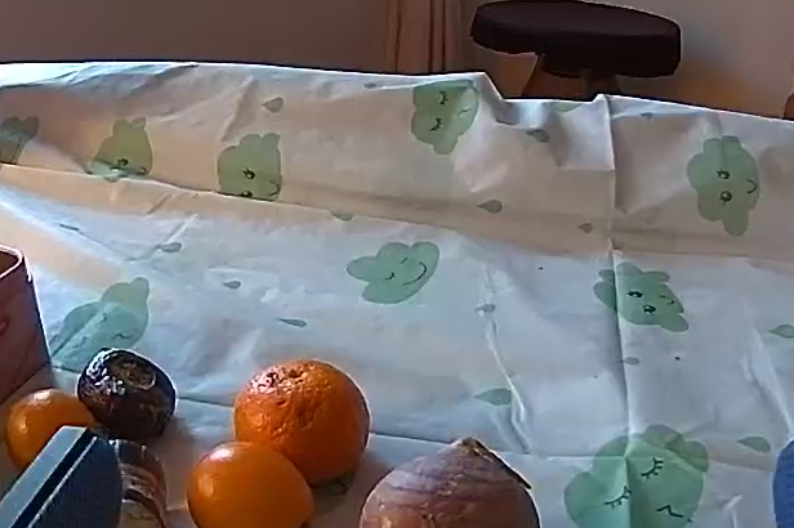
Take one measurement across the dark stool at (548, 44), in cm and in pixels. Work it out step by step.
True size: about 58.4 cm
Edge pixels: (471, 32), (679, 65)
Apparent size = sqrt((679 - 471)^2 + (65 - 32)^2) = 211 px
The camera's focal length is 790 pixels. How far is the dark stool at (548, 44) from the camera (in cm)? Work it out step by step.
Depth = focal length * true size / apparent size = 790 * 58.4 / 211 = 218.7 cm
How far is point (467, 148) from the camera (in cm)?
47.0
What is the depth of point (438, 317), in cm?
35.8
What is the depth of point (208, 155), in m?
0.481
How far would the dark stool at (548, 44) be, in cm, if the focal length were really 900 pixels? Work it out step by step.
Depth = focal length * true size / apparent size = 900 * 58.4 / 211 = 249.1 cm
